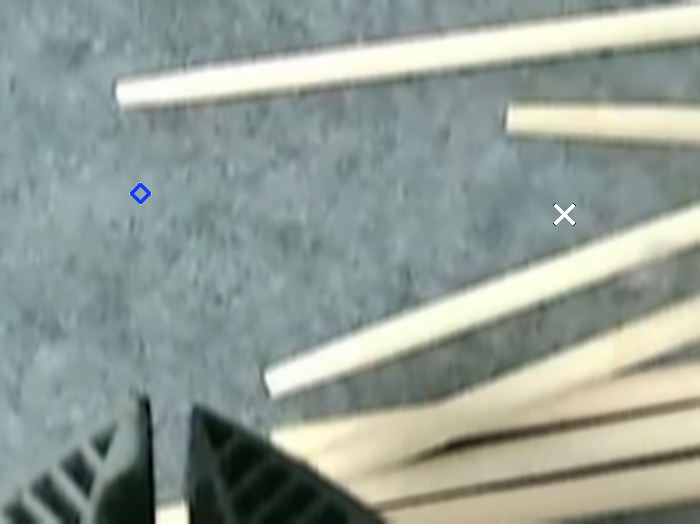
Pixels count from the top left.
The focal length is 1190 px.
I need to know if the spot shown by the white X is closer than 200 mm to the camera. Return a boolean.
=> true
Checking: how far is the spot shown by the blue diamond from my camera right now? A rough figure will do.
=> ~178 mm
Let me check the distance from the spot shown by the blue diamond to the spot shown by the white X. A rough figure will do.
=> ~62 mm
